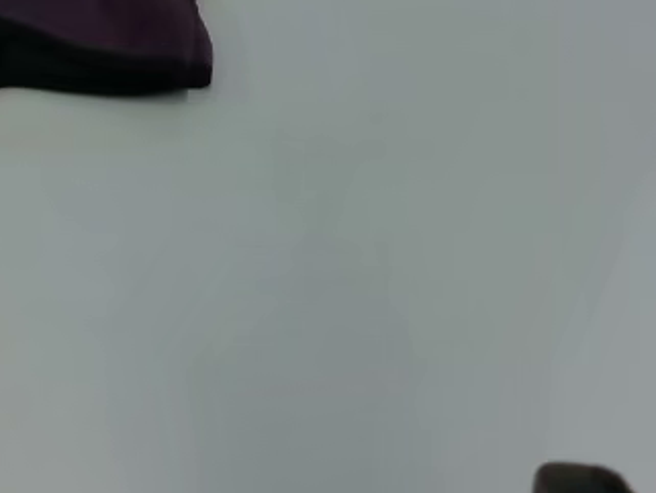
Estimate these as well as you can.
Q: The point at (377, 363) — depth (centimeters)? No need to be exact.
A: 51 centimeters
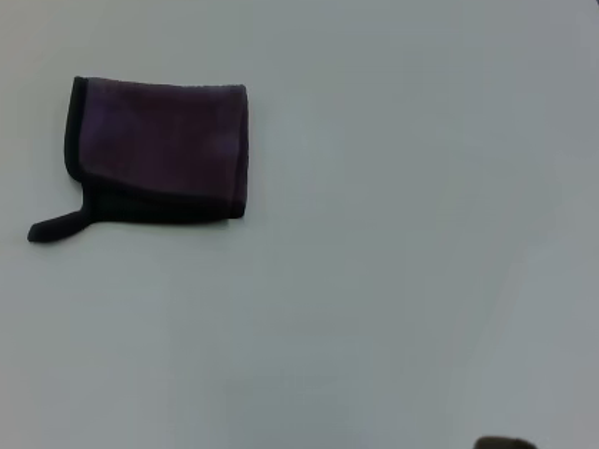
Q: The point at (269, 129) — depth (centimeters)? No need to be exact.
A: 61 centimeters
